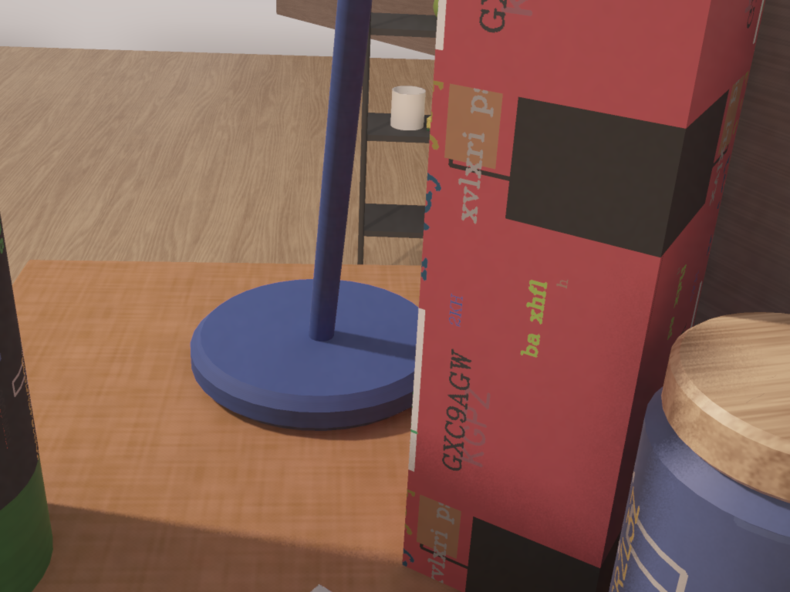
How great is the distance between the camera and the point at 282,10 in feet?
17.845

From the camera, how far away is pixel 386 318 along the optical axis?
0.454 meters

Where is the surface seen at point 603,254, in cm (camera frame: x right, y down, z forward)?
(5.5, -1.1, 24.5)

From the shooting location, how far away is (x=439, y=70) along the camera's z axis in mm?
248

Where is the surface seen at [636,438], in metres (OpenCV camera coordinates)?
(0.073, 0.043, 0.280)

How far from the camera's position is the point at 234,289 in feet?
1.685

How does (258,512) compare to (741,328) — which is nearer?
(741,328)

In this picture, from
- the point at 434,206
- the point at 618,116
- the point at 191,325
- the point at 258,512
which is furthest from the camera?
the point at 191,325

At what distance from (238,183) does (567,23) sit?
2.862 m

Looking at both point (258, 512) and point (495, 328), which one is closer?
point (495, 328)

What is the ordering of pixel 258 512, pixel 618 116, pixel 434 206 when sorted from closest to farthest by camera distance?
pixel 618 116 < pixel 434 206 < pixel 258 512

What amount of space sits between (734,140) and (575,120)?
0.083 metres

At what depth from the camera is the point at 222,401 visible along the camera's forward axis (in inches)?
15.92

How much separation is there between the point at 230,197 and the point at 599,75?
9.010 feet

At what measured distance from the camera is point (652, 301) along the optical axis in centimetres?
24.3

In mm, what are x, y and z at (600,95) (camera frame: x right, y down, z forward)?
(50, -49, 229)

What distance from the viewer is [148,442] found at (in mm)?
388

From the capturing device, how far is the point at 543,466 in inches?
11.08

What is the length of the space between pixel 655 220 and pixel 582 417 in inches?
2.54

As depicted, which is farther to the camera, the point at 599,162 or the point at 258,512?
the point at 258,512

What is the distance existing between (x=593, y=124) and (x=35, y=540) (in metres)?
0.224

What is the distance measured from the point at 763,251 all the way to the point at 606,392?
2.97 inches

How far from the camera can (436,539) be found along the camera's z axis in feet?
1.039
